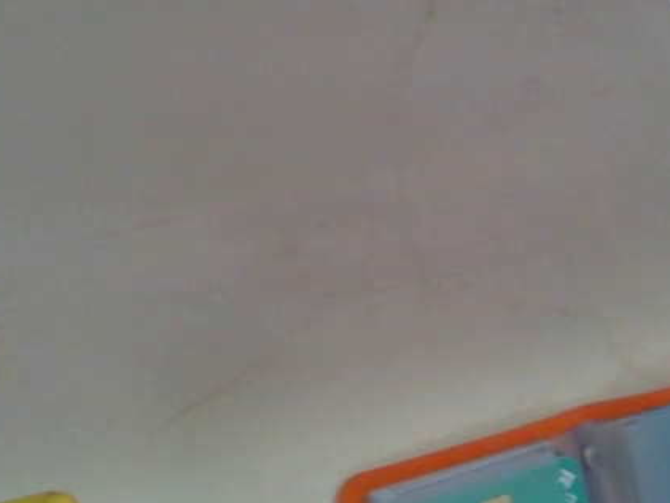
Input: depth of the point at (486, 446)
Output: ~16.7 centimeters
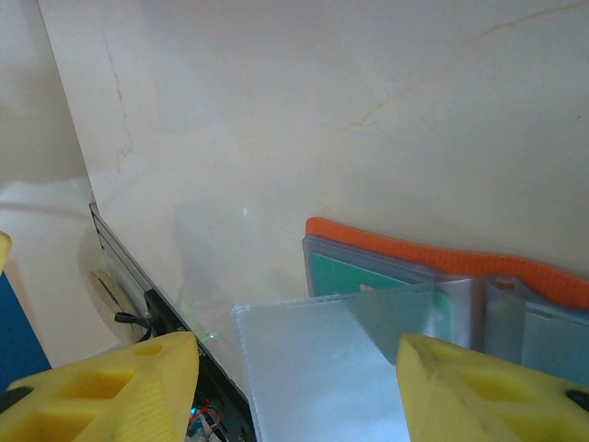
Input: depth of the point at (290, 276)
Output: ~16.6 centimeters
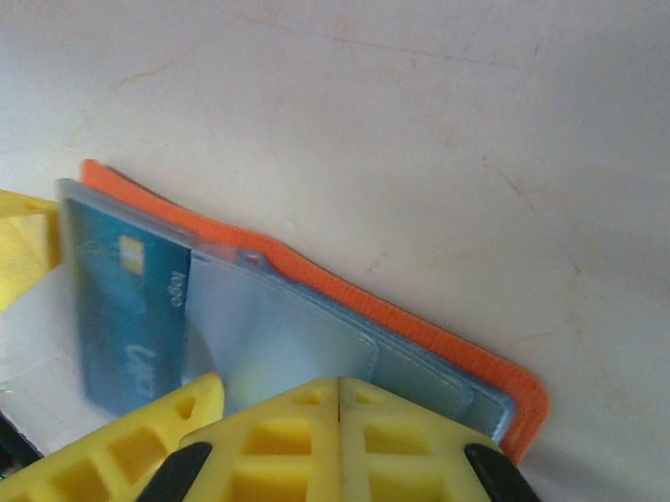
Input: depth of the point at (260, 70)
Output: ~9.3 centimeters
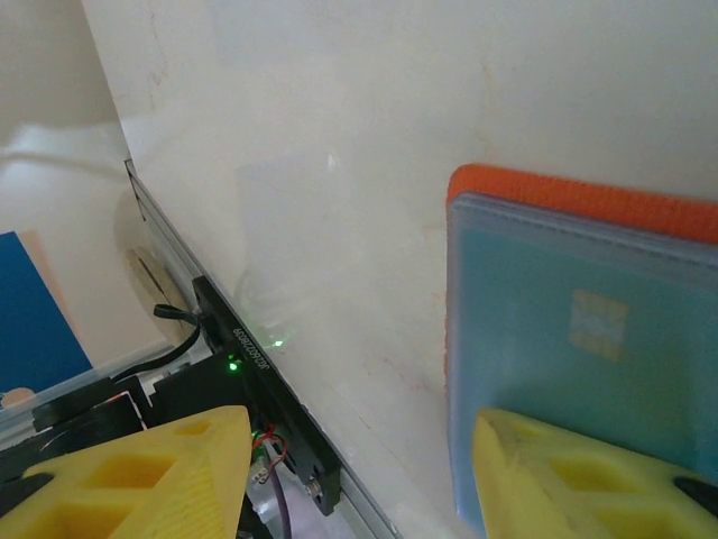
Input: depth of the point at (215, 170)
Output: ~22.9 centimeters
